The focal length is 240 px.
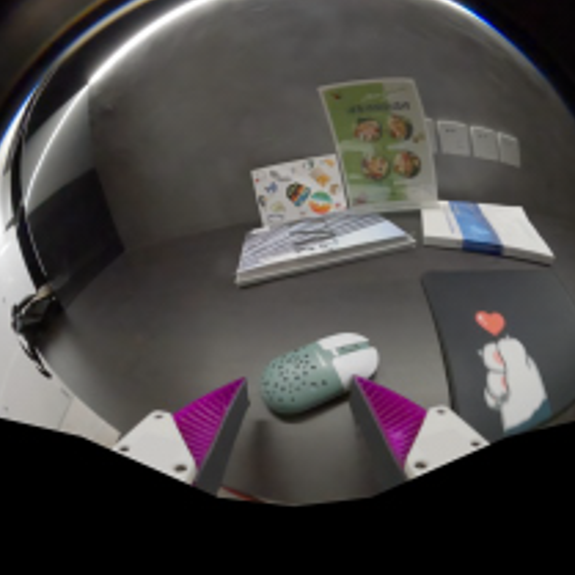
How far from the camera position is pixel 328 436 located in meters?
0.160

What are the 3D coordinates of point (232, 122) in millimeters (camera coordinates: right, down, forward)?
(-149, -435, 512)

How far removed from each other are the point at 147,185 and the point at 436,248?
0.854 meters

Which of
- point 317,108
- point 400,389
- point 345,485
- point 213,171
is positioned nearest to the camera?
point 345,485

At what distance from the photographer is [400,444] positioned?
7.5cm

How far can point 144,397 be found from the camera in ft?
0.729

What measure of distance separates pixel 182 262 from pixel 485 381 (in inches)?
23.70

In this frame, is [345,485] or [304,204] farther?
[304,204]

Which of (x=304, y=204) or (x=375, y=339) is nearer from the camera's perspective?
(x=375, y=339)

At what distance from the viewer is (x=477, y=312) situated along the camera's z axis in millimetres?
213

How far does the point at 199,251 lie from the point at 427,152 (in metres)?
0.588

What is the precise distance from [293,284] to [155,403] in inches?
9.76

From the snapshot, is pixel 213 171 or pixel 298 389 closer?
pixel 298 389

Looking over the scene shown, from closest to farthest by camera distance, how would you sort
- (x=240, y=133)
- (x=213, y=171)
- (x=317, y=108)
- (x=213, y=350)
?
(x=213, y=350), (x=317, y=108), (x=240, y=133), (x=213, y=171)

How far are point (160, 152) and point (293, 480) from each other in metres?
0.835

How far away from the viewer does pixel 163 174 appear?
638 millimetres

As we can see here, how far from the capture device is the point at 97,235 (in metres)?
0.725

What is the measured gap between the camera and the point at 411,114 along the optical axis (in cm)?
34.6

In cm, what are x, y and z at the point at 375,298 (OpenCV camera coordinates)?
(11.0, 1.4, 28.7)

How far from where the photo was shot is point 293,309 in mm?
306

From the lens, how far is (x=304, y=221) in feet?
1.769

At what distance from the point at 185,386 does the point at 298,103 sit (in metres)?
0.613

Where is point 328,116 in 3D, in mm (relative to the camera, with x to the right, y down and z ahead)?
(83, -356, 404)
